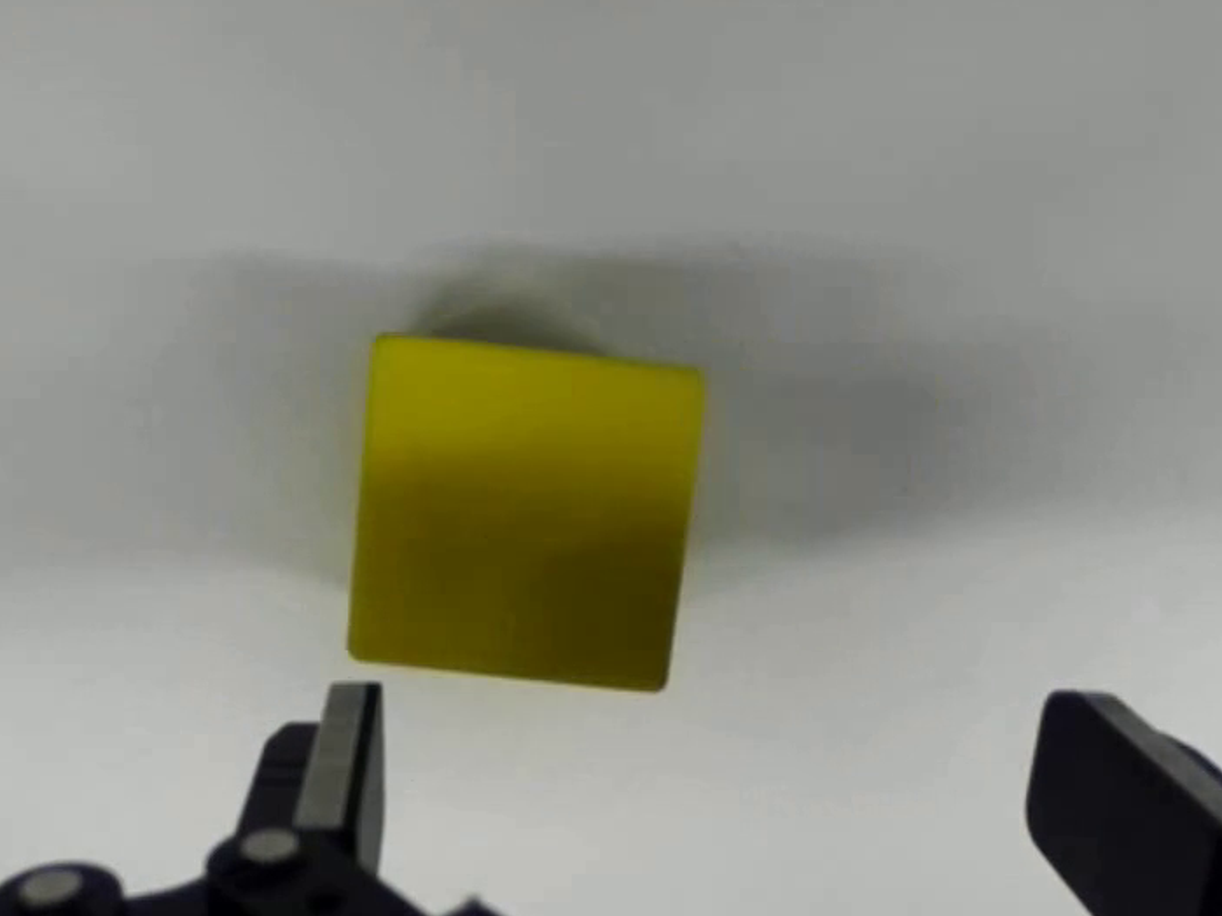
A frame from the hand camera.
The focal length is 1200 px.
**How wide should I open the fingers to get around the yellow cube (millimeters)?**
To grasp the yellow cube, the gripper must open about 49 mm.

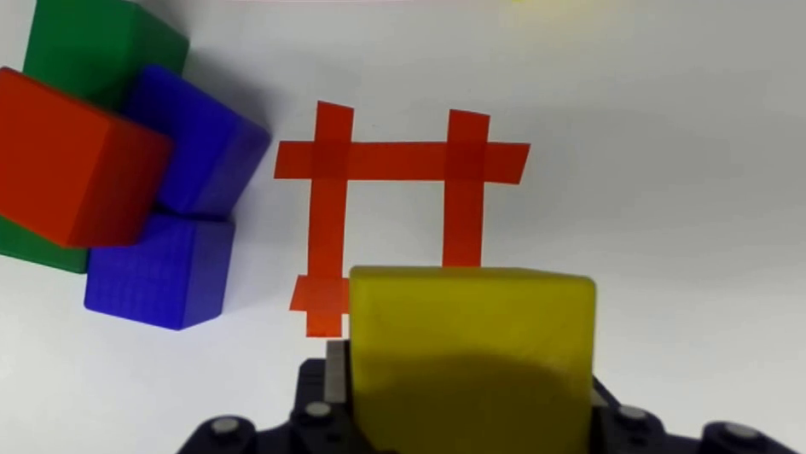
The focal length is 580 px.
**How wide should I open the fingers to get around the blue cube near [158, 280] (millimeters)?**
To grasp the blue cube near [158, 280], the gripper must open about 65 mm.

